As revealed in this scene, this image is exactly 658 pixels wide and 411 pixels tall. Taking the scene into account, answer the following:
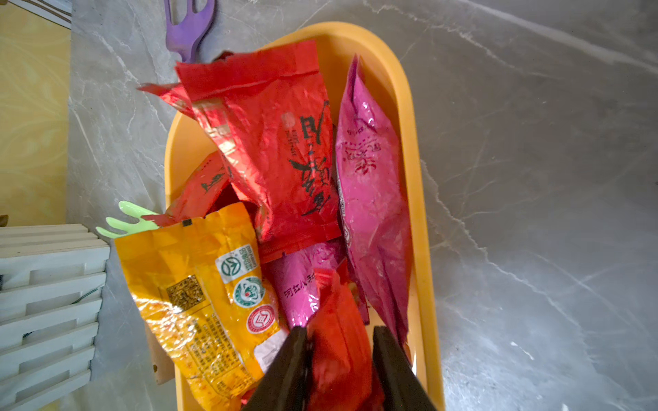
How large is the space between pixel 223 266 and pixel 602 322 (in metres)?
0.19

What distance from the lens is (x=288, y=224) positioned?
0.371 feet

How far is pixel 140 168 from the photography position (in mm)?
289

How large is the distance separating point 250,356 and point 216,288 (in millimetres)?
40

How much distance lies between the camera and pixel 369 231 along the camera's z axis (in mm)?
110

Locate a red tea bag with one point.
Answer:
(338, 321)

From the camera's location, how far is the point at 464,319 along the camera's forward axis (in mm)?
141

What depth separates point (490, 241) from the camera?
136 millimetres

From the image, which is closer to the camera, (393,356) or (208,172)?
(393,356)

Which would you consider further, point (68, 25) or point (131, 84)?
point (68, 25)

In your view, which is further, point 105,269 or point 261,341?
point 105,269

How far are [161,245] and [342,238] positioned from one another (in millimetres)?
86

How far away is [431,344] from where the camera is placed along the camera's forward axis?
0.09m

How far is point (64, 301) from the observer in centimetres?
29.3

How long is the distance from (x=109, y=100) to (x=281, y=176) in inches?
15.25

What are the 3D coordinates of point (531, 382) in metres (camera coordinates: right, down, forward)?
(0.109, 0.091, 0.128)

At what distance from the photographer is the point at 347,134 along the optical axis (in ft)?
0.36

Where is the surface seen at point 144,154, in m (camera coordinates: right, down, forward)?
(-0.236, -0.060, 0.286)
